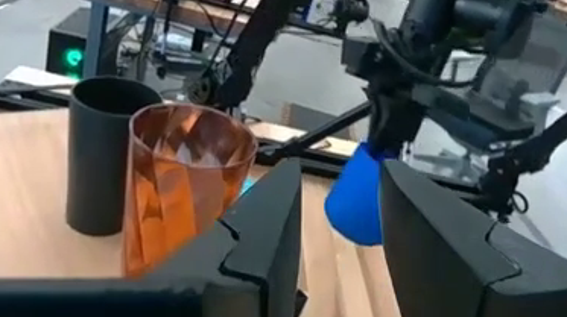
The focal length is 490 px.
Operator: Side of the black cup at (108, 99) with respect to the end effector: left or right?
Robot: From what I can see, left.
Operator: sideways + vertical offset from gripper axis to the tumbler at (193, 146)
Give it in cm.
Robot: Shift 9.7 centimetres left and 11.3 centimetres down.
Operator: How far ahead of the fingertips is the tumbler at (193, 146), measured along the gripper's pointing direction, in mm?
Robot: Roughly 255 millimetres ahead of the tips.
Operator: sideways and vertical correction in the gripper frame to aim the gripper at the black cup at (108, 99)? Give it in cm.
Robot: Shift 18.9 centimetres left and 10.0 centimetres down.
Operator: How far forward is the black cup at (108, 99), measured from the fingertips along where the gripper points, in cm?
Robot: Still 32.6 centimetres.
